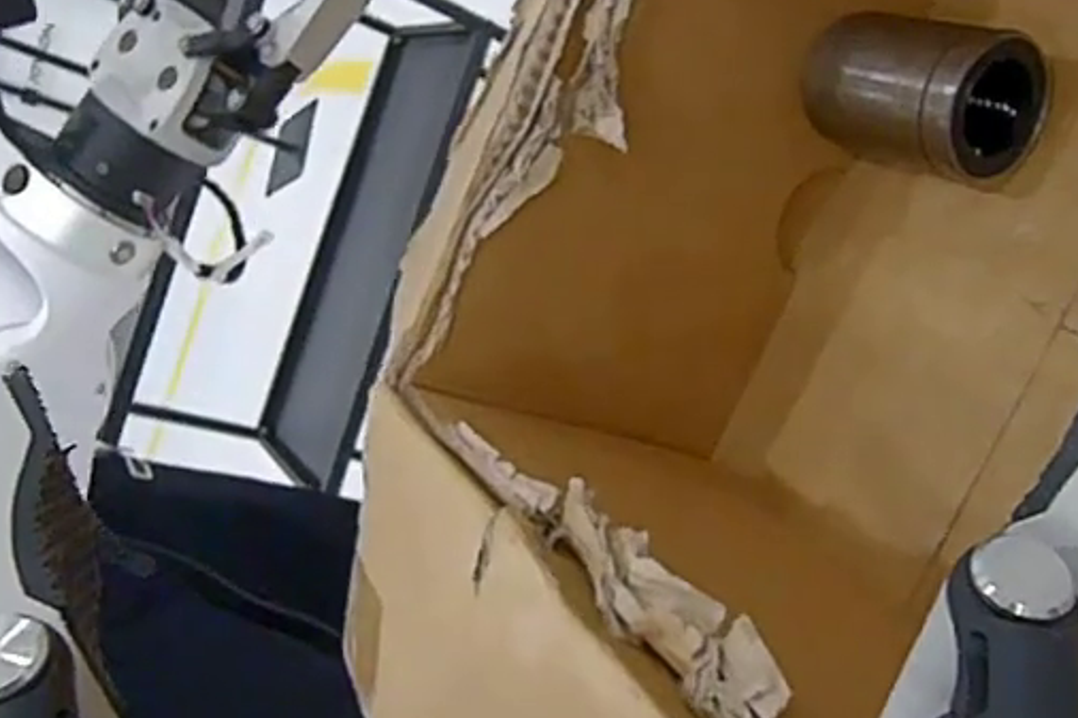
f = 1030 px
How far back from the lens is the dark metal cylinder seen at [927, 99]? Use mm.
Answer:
It's 351 millimetres away.
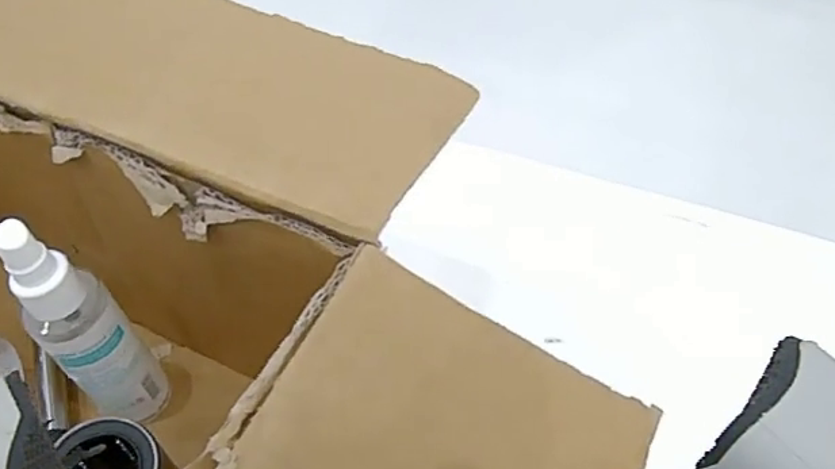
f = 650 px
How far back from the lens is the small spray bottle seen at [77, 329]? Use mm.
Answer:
It's 299 millimetres away.
